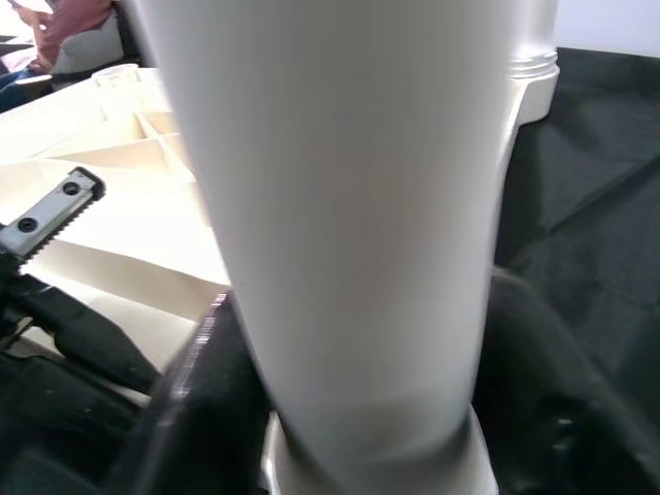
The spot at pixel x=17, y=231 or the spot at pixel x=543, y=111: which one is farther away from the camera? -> The spot at pixel x=543, y=111
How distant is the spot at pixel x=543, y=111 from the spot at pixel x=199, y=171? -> Roughly 15.6 inches
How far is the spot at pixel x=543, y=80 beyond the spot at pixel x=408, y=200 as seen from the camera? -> Roughly 11.9 inches
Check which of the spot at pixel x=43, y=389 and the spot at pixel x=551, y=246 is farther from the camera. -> The spot at pixel x=551, y=246
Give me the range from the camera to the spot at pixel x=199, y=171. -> Roughly 2.0 inches
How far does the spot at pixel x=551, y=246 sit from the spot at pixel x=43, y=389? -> Roughly 10.6 inches
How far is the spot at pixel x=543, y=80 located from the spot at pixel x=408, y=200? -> Roughly 14.7 inches
